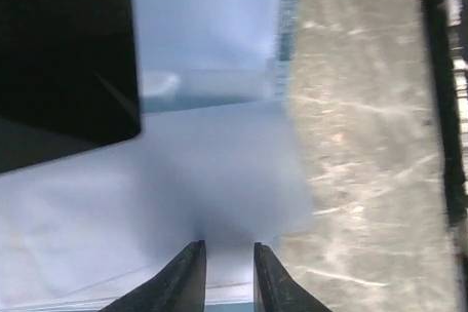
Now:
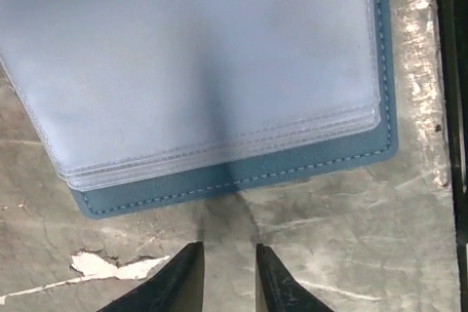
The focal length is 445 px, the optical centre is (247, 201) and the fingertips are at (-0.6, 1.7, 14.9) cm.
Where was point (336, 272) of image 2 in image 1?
[350, 261]
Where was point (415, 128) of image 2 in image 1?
[407, 124]
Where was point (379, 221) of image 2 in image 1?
[384, 208]
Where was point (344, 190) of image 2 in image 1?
[356, 181]
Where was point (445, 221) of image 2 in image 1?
[437, 205]
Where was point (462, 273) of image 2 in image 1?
[452, 254]
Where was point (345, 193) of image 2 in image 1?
[356, 183]
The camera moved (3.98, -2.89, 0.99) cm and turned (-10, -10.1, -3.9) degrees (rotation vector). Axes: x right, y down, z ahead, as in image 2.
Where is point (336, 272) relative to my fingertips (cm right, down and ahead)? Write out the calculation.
Same point in image 1: (350, 261)
Lens distortion: small
Corrected for the turn = (350, 261) rotated by (10, 10.1, 3.9) degrees = (434, 194)
Disparity in x = 434 − 336 = 98 px
Pixels from centre = 434 − 247 = 187 px
Depth = (focal length × move right − pixels from centre × move ahead) / disparity = (445 × 3.98 − 187 × 0.99) / 98 = (1771.1 − 185.13) / 98 = 1585.97 / 98 = 16.2 cm
Right of the camera = (x − centre x) × depth / focal length = (336 − 247) × 16.2 / 445 = 3.2 cm
Down from the camera = (y − centre y) × depth / focal length = (272 − 201) × 16.2 / 445 = 2.6 cm
From the fingertips = (right, down, depth) − fingertips = (3.2, 2.6, 16.2) − (-0.6, 1.7, 14.9) = (3.8, 0.9, 1.3) cm
Between the fingers? maybe
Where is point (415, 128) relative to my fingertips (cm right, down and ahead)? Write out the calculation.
Same point in image 1: (407, 124)
Lens distortion: small
Corrected for the turn = (407, 124) rotated by (10, 10.1, 3.9) degrees = (522, 45)
Disparity in x = 522 − 415 = 107 px
Pixels from centre = 522 − 247 = 275 px
Depth = (focal length × move right − pixels from centre × move ahead) / disparity = (445 × 3.98 − 275 × 0.99) / 107 = (1771.1 − 272.25) / 107 = 1498.85 / 107 = 14.0 cm
Right of the camera = (x − centre x) × depth / focal length = (415 − 247) × 14.0 / 445 = 5.3 cm
Down from the camera = (y − centre y) × depth / focal length = (128 − 201) × 14.0 / 445 = -2.3 cm
From the fingertips = (right, down, depth) − fingertips = (5.3, -2.3, 14.0) − (-0.6, 1.7, 14.9) = (5.9, -4.0, -0.9) cm
Between the fingers? no
